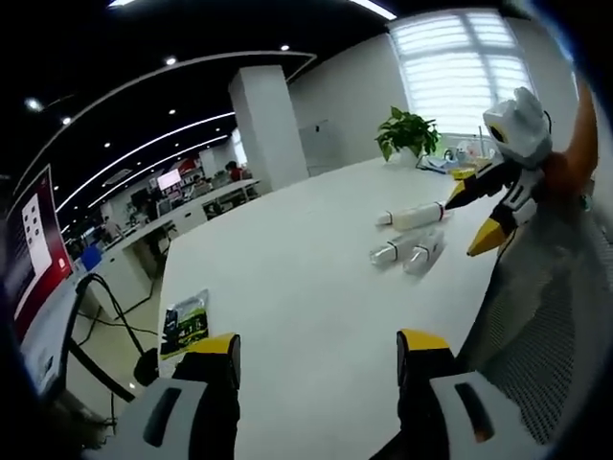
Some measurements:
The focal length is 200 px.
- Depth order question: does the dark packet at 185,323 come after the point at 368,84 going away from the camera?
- Nope
